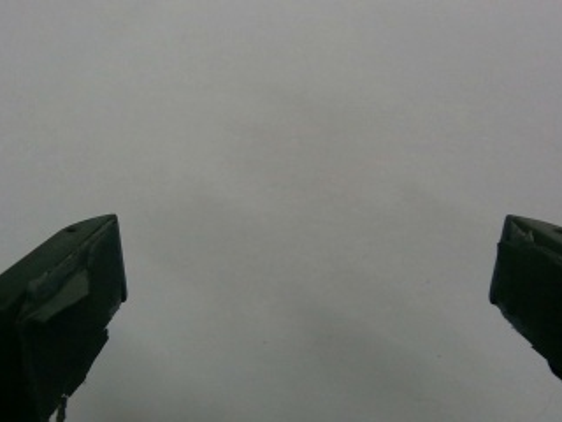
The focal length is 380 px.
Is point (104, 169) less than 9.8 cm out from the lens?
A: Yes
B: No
B
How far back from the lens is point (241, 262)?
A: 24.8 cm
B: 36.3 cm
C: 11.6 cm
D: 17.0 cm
D
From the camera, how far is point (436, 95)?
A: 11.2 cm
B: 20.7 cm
B
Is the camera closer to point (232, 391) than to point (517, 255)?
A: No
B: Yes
A
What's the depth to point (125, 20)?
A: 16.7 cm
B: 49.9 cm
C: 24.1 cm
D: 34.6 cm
C
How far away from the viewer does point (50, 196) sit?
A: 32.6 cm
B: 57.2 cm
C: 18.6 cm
C
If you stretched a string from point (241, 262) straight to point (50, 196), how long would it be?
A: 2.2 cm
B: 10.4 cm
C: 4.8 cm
B
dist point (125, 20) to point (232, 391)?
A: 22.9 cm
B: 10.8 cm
A
